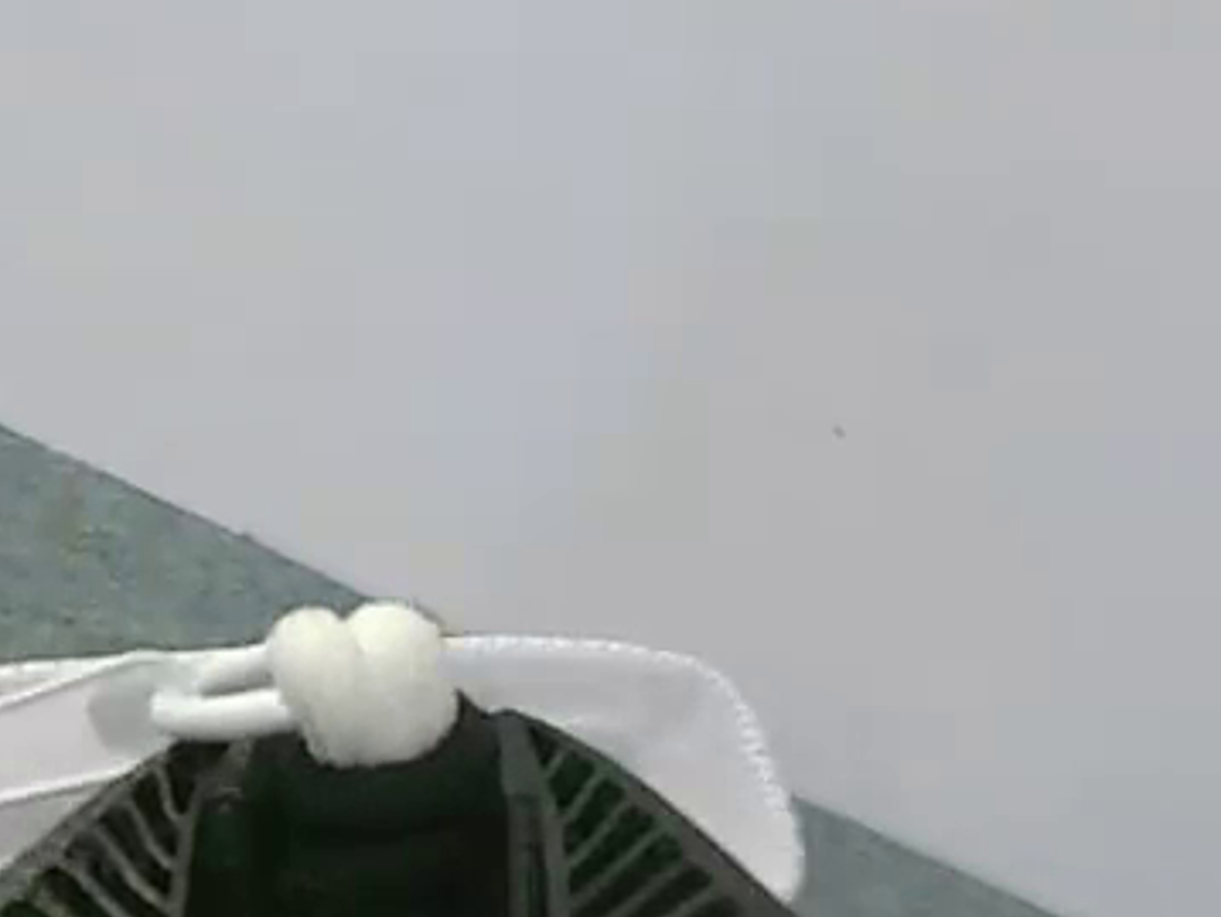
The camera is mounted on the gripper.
> the depth at the white bead?
125 mm.
> What width must the gripper clear to close on the white bead?
14 mm.
